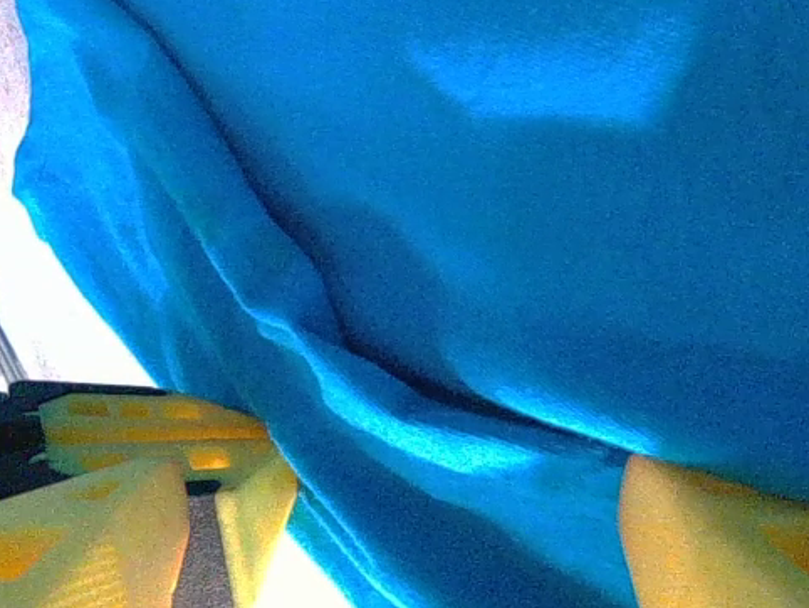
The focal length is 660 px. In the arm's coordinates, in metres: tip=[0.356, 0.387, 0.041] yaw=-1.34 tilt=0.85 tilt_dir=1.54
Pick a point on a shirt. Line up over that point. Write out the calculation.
Shirt: pixel (526, 86)
Spot straight below the gripper: (503, 432)
Offset right in the picture ≈ 0.002 m
Offset up in the picture ≈ 0.055 m
Picture right, in the arm's axes = (cos(yaw), sin(yaw)) = (cos(-1.34), sin(-1.34)) = (0.229, -0.973)
Picture up, in the arm's axes = (-sin(yaw), cos(yaw)) = (0.973, 0.229)
Move = offset right * picture right + offset up * picture up = 0.002 * (0.229, -0.973) + 0.055 * (0.973, 0.229) = (0.054, 0.011) m
Target = tip + move = (0.356, 0.387) + (0.054, 0.011) = (0.410, 0.398) m
Distance to move = sqrt(0.054^2 + 0.011^2) = 0.055 m
Lined up before the move (within 0.02 m)? 0.055 >= 0.02, so no
